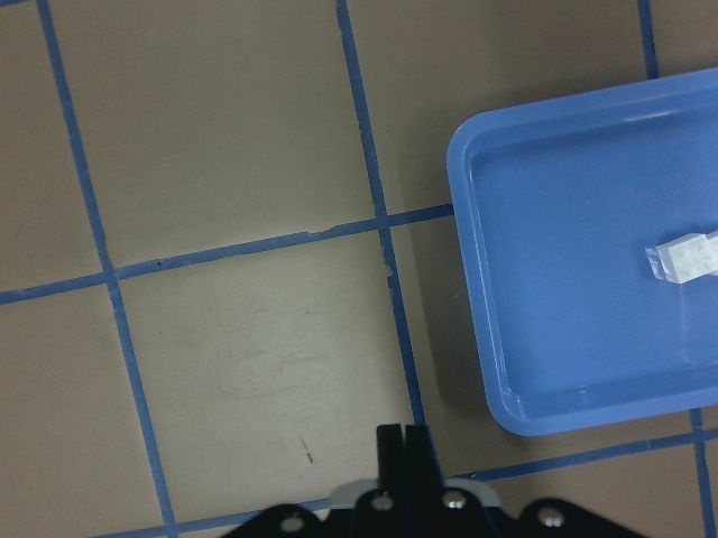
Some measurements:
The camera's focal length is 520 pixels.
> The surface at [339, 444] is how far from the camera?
~462 mm.
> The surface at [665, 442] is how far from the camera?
~457 mm.
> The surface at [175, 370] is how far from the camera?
~457 mm.
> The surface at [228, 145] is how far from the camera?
~436 mm.
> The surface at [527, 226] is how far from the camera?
~438 mm.
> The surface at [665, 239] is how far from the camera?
~438 mm.
